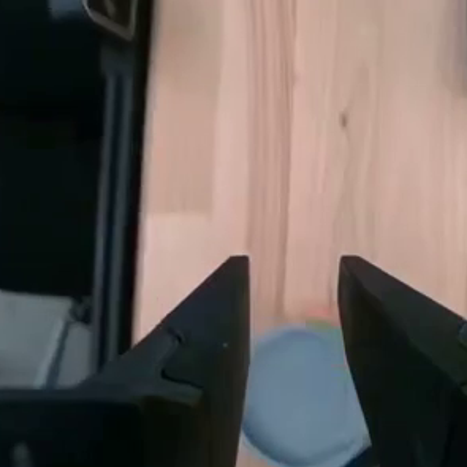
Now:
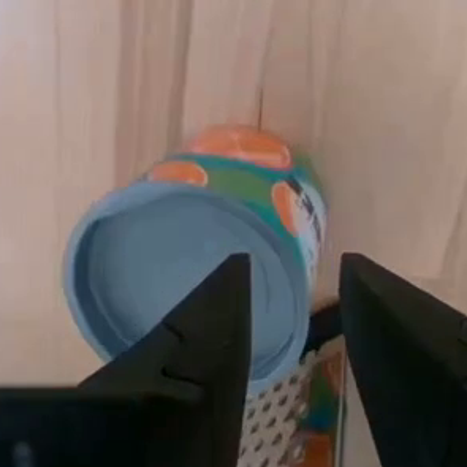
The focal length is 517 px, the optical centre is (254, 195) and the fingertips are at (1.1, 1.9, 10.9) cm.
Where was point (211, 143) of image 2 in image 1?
[302, 309]
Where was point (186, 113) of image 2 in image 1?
[286, 293]
